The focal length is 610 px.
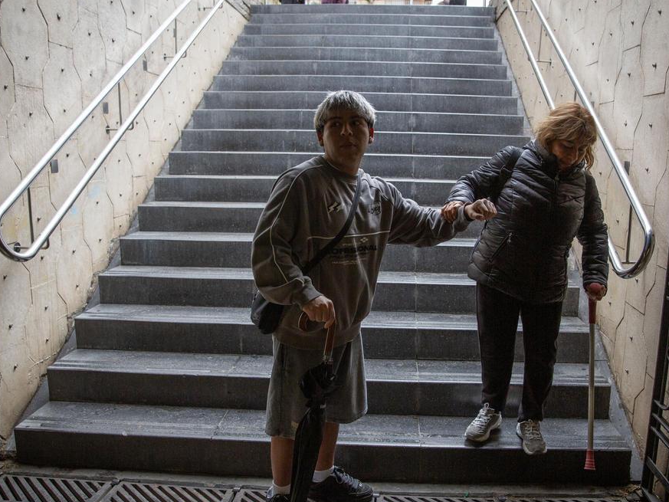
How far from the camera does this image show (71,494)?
252 centimetres

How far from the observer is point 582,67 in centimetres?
358

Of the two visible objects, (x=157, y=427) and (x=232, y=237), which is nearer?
(x=157, y=427)

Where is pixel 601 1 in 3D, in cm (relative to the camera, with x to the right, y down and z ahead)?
(144, -135, 327)

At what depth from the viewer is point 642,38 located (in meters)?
2.72

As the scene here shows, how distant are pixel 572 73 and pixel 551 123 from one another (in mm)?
1352

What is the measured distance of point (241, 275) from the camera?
3.47m

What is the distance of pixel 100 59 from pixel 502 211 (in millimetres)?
2520

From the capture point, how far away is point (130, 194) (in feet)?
13.1

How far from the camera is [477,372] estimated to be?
2.92 metres

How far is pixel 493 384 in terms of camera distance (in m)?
2.52

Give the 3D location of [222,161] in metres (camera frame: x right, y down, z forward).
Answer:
(-0.79, -0.63, 4.40)

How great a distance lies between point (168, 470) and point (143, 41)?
284 centimetres

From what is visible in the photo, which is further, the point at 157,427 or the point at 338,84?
the point at 338,84

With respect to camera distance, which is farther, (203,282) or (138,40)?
(138,40)

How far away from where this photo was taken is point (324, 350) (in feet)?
6.60

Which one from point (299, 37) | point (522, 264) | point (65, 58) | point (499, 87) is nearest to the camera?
point (522, 264)

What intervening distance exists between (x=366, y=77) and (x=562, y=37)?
1696mm

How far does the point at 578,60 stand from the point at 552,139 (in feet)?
5.76

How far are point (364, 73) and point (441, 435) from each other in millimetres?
3644

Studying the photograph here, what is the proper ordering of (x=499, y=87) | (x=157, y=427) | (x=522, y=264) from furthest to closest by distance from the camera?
(x=499, y=87), (x=157, y=427), (x=522, y=264)

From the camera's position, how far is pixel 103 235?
367cm

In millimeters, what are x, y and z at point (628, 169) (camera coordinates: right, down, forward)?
(1382, -383, 2833)
